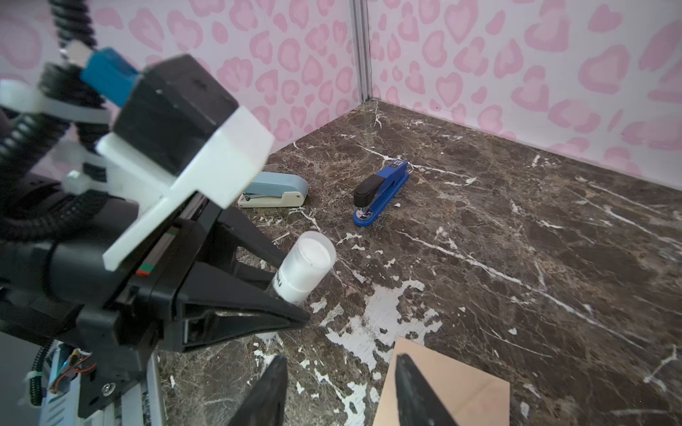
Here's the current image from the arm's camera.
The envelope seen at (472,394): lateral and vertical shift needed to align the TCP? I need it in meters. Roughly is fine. 0.13 m to the right and 0.17 m down.
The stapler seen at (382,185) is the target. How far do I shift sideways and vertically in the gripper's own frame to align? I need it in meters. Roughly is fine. 0.08 m to the right and 0.06 m down.
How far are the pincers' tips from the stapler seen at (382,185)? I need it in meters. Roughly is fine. Approx. 0.33 m.
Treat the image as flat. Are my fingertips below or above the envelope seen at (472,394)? Above.
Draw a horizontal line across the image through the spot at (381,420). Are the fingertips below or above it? Above.
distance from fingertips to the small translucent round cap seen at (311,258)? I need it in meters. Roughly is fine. Approx. 0.05 m.
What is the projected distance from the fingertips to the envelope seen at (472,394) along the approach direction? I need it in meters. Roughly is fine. Approx. 0.07 m.
